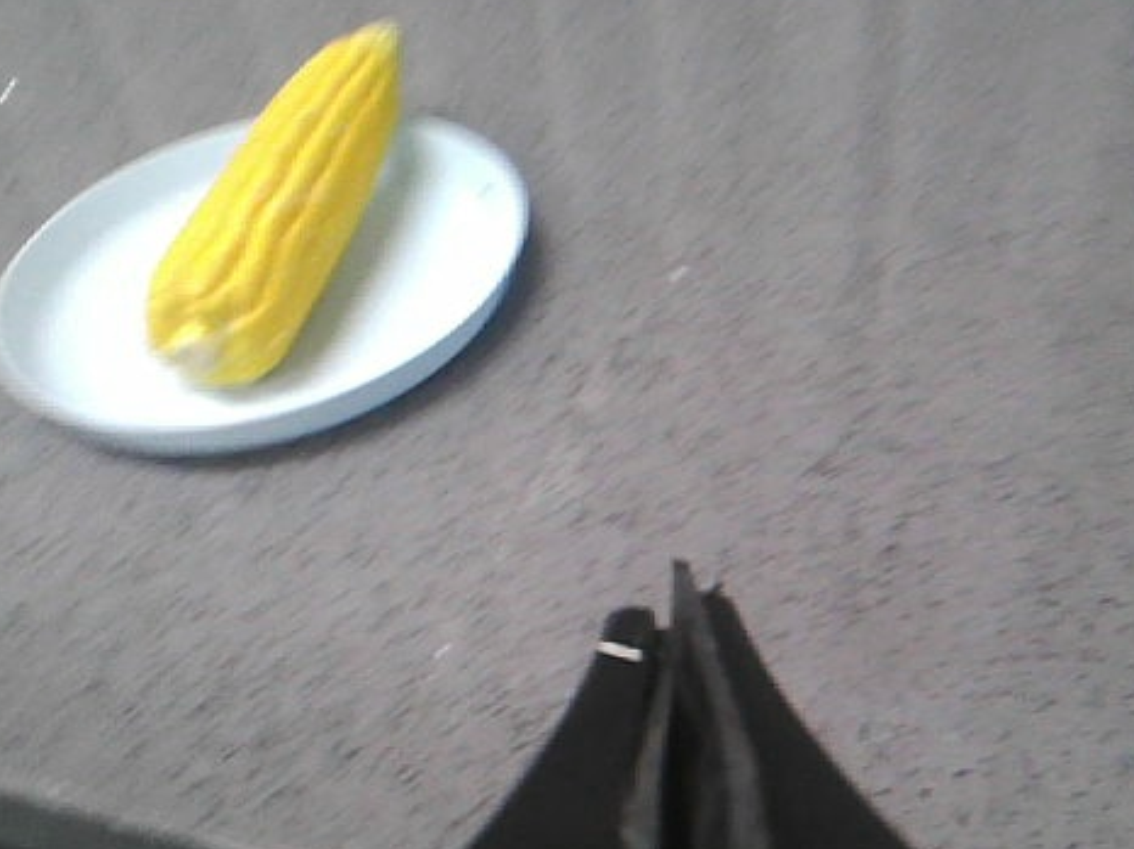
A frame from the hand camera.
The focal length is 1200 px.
Question: Does hugging the right side of the frame give less or more clearance from the corn near x=242, y=276 than hugging the left side?
Answer: more

Question: If a printed copy of the photo were rotated by 180 degrees twice, where would the corn near x=242, y=276 be, right or left?
Answer: left

